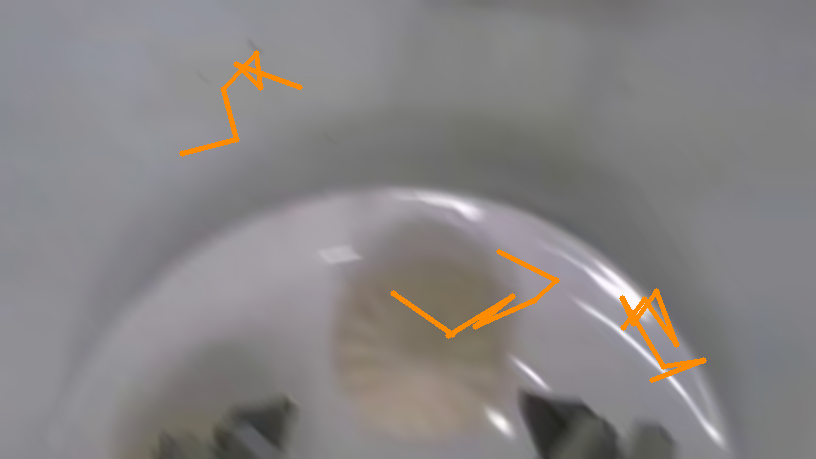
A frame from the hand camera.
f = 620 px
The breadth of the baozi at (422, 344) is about 83 millimetres.
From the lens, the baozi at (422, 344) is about 286 millimetres away.
